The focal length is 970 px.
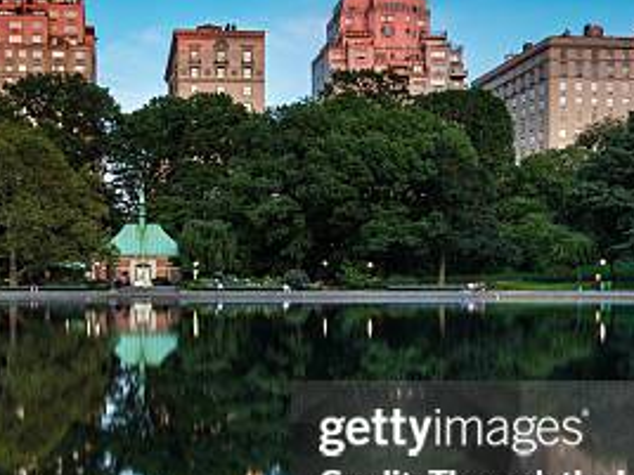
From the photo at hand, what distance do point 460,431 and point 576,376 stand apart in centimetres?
505

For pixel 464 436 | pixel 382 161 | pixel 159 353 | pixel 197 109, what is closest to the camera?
pixel 464 436

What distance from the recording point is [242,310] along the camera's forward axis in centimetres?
3590

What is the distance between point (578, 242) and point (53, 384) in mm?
47968

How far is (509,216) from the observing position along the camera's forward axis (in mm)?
62312

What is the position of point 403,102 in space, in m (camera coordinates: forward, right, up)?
(76.28, 6.32, 10.16)

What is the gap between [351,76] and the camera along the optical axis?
82.2 m

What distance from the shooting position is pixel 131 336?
73.6ft

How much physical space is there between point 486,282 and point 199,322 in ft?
102

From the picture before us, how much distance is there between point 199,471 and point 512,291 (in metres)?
43.8

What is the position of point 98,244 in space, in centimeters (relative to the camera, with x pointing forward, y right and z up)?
(4932, -1129, -33)

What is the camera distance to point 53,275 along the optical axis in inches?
2387

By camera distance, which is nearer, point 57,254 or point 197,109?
point 57,254

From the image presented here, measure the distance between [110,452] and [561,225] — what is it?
5659 cm

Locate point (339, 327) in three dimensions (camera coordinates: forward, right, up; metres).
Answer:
(25.06, 0.54, -2.30)

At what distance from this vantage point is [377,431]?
9.98 metres

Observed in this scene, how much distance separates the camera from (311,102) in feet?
204

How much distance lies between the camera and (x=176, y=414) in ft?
35.6

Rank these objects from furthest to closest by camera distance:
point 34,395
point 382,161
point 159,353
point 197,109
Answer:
point 197,109 > point 382,161 > point 159,353 > point 34,395

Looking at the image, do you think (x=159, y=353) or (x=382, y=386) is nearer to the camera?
(x=382, y=386)

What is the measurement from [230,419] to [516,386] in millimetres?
4480

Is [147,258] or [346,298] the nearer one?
[346,298]

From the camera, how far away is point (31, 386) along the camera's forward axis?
12.6 m
